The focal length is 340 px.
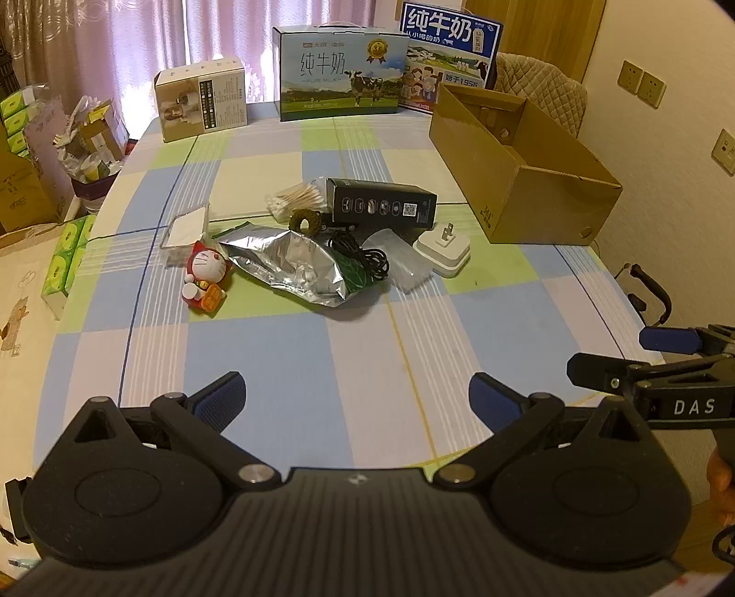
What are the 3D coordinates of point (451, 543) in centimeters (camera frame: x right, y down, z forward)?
(1.5, 3.9, 4.2)

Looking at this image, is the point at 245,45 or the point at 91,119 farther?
the point at 245,45

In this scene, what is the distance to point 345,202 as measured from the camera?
390mm

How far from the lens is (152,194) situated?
47.5 centimetres

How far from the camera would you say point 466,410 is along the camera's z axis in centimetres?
30.3

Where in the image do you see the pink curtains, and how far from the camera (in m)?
[137, 41], 0.984 m

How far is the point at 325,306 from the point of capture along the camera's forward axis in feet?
1.126

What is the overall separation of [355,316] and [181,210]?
1.026 ft

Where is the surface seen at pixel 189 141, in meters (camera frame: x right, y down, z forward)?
(-0.340, -0.306, 0.586)

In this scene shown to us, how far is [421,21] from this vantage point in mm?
579

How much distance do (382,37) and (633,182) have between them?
0.809 m

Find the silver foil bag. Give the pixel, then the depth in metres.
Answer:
(294, 261), 0.364 metres

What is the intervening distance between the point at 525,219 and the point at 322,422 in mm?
373

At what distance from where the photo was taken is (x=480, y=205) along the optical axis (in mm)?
481

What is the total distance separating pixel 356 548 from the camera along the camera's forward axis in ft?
0.137

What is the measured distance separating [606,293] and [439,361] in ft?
1.033

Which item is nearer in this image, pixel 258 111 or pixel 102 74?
pixel 258 111

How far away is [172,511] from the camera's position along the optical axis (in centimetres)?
4.4

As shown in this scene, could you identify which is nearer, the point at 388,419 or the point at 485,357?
the point at 388,419
